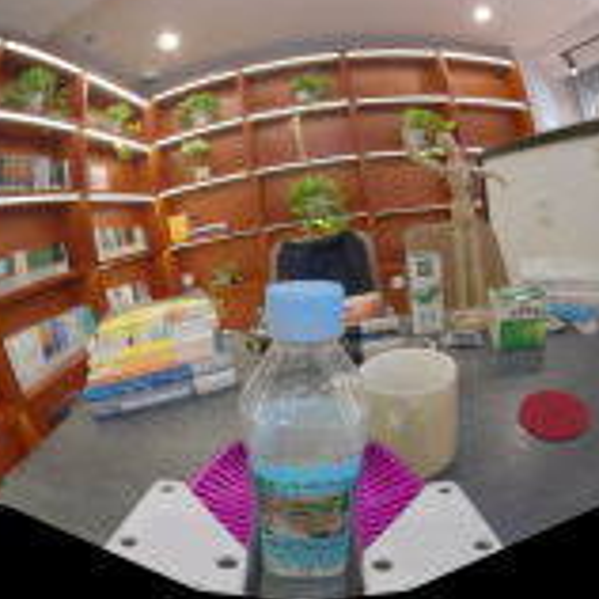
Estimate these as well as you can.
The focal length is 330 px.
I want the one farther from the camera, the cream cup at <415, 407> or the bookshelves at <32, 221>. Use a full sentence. Looking at the cream cup at <415, 407> and the bookshelves at <32, 221>, the one further back is the bookshelves.
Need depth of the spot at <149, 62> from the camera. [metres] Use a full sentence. The estimated depth of the spot at <149, 62> from the camera is 1.819 metres.
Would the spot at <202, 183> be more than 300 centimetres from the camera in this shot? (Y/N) N
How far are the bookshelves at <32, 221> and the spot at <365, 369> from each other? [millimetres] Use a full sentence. distance from the bookshelves at <32, 221> to the spot at <365, 369> is roughly 1941 millimetres
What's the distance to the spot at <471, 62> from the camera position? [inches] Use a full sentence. The z-distance from the camera to the spot at <471, 62> is 76.7 inches.
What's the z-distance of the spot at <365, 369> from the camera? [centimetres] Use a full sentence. The z-distance from the camera to the spot at <365, 369> is 25.9 centimetres.
